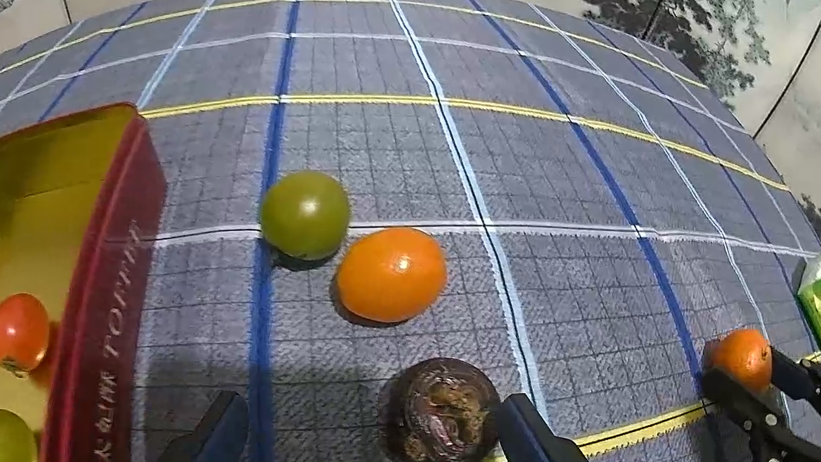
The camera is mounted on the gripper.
Which of the dark wrinkled fruit at (445, 416) or the green fruit at (306, 215) could be slid left, as the camera sees it, without getting any closer to the other?
1: the dark wrinkled fruit
2: the green fruit

2

If the photo were rotated 90 degrees counterclockwise, would the green fruit at (306, 215) appear below or above the dark wrinkled fruit at (445, 416)?
1: below
2: above

1

